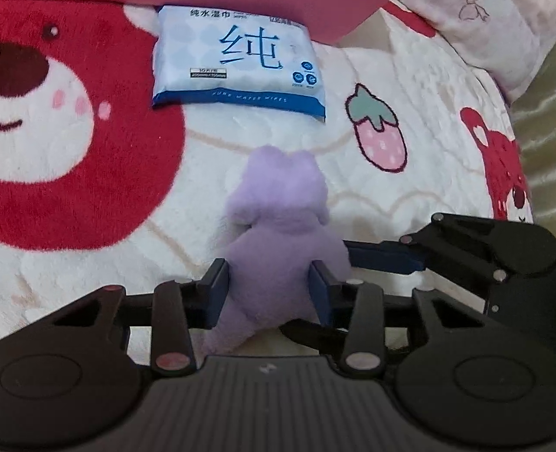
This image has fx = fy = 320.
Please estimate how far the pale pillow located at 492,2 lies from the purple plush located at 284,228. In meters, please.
0.478 m
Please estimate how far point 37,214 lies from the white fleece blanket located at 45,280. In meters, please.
0.033 m
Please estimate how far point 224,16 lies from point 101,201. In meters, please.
0.145 m
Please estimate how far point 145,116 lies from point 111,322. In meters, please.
0.133 m
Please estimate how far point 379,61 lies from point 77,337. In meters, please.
0.324 m
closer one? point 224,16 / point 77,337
point 77,337
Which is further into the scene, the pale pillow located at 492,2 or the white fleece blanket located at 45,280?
the pale pillow
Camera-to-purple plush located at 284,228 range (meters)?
0.154 m
